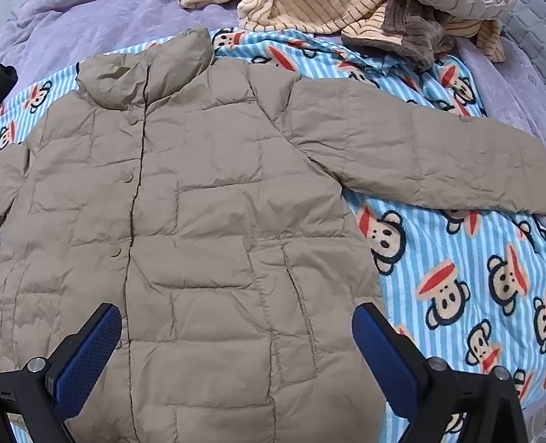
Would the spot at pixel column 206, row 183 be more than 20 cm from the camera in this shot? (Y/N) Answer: Y
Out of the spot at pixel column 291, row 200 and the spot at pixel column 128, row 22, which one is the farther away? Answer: the spot at pixel column 128, row 22
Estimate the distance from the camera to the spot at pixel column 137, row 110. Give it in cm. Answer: 35.5 cm
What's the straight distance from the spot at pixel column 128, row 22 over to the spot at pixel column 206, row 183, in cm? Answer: 51.6 cm
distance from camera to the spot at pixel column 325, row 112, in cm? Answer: 31.8 cm
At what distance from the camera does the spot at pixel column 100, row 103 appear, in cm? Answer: 34.0 cm
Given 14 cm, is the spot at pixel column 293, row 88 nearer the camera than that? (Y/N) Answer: N
